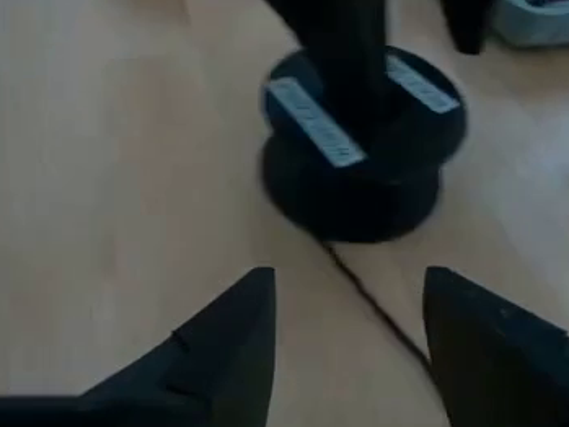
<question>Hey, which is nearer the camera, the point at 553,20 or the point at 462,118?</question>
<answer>the point at 462,118</answer>
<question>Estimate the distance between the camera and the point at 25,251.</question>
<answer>approximately 0.17 m</answer>
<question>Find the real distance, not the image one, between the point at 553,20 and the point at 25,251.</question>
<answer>approximately 0.24 m</answer>
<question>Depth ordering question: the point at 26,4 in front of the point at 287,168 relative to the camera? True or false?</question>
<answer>false</answer>
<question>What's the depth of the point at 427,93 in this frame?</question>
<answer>approximately 0.18 m</answer>
